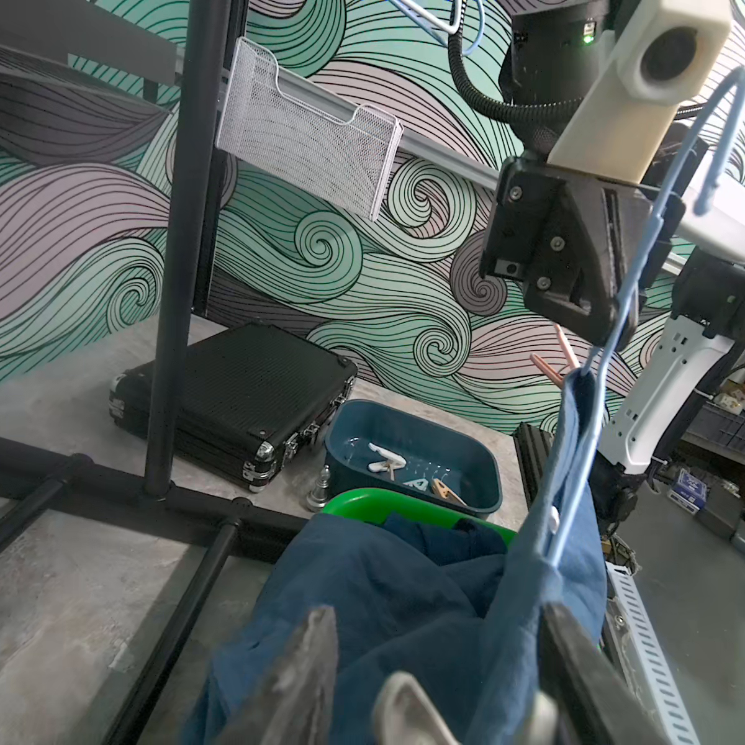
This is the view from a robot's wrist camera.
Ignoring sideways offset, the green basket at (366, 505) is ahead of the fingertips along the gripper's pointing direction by 10.3 inches.
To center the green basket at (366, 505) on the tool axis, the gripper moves 2.7 inches to the left and 8.2 inches down.
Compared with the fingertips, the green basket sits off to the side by 2.7 inches to the left.
